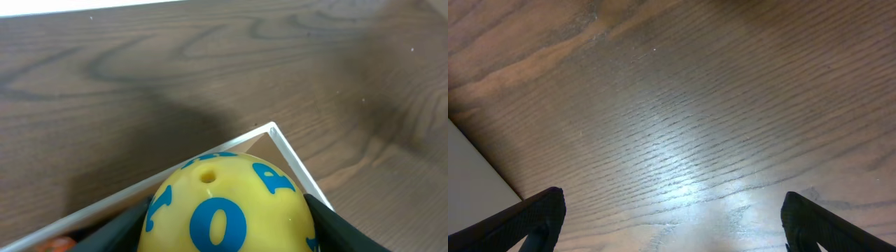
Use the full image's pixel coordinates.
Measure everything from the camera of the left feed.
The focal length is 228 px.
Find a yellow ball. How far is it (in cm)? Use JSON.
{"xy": [227, 210], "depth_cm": 6.7}
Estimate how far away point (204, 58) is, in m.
0.320
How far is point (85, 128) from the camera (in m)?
0.237
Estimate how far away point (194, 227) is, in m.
0.066
